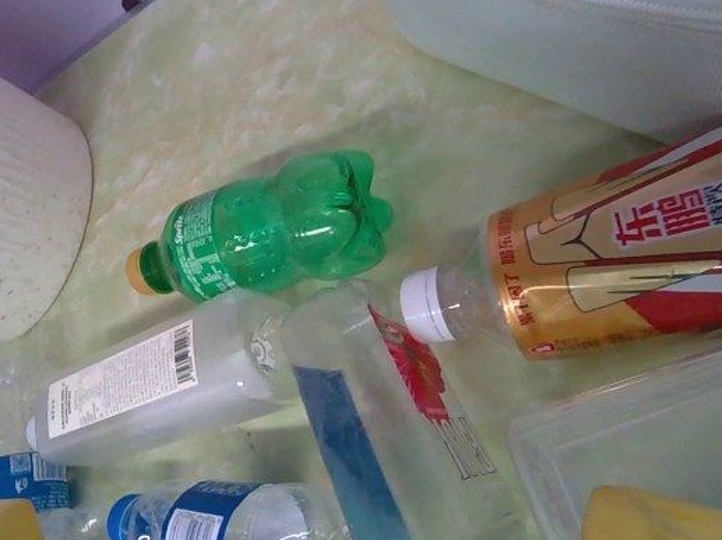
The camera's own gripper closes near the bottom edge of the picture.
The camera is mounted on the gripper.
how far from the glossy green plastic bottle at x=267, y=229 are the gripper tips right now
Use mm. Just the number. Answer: 173
